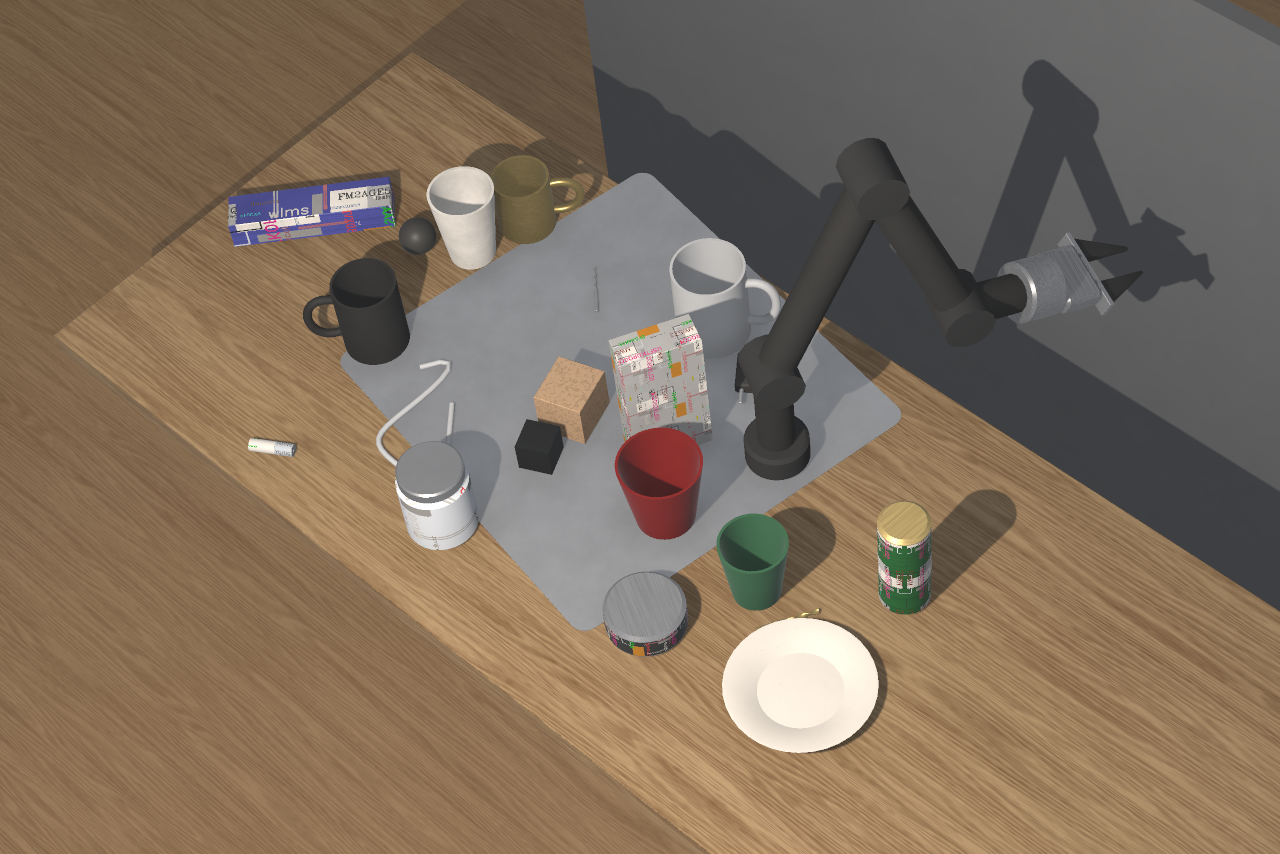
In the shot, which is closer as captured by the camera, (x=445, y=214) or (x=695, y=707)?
(x=695, y=707)

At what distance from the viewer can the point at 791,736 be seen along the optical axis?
100.59 inches

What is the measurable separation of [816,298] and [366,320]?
0.54 meters

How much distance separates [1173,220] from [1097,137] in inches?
4.78

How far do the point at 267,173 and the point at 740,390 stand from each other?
0.66m

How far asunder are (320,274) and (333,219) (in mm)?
67

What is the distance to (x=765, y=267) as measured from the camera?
11.598 feet

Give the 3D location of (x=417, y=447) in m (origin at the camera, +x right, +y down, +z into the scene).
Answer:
(-0.230, 0.021, 2.693)

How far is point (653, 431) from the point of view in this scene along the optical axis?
8.826ft

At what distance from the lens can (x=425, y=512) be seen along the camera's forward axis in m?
2.67

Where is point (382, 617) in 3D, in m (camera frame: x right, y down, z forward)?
(-0.368, 0.273, 3.735)

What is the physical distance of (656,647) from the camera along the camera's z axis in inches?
103.15

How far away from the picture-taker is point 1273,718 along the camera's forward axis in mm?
2533

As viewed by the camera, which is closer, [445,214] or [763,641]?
[763,641]

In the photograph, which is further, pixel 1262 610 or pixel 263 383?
pixel 263 383

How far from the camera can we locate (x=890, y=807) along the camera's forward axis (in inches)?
98.87

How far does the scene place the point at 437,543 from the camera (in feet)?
8.92
